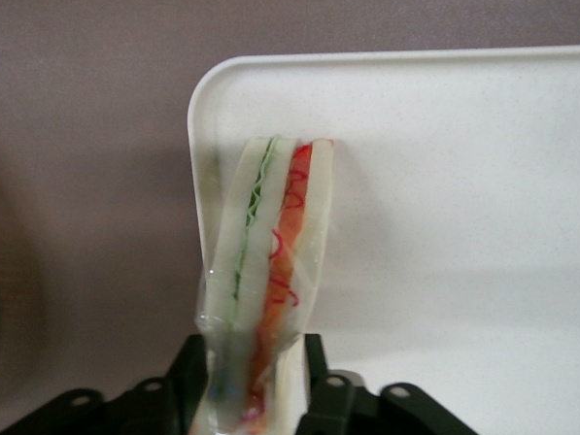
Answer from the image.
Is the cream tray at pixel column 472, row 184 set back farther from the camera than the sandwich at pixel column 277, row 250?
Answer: Yes.
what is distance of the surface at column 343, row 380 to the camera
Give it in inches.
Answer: Around 4.5 inches.
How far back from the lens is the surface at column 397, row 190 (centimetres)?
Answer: Around 20.3 centimetres.
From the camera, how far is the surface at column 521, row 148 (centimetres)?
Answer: Around 18.6 centimetres.
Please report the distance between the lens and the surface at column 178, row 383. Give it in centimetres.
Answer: Around 12.2 centimetres.
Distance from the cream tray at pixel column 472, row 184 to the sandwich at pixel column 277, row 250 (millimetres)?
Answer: Around 114 millimetres.
